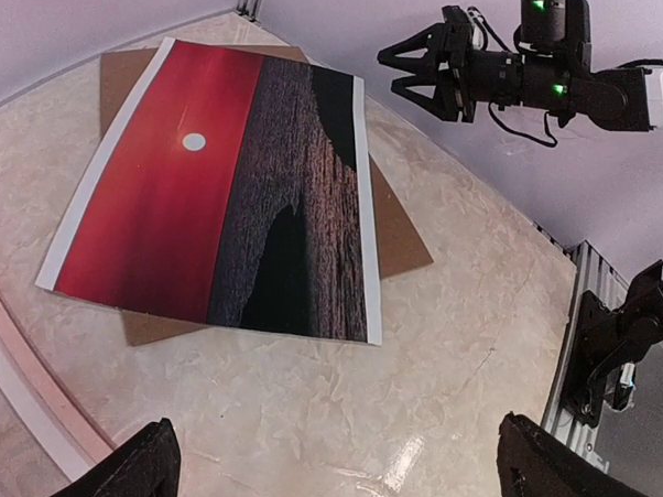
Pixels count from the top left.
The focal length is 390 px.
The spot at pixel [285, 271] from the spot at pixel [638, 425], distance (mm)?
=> 518
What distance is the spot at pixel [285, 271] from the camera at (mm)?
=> 342
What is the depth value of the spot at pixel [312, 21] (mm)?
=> 602
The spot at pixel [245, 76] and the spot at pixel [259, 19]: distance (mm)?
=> 274
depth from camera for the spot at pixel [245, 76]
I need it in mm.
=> 474
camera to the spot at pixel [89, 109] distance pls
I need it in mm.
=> 367
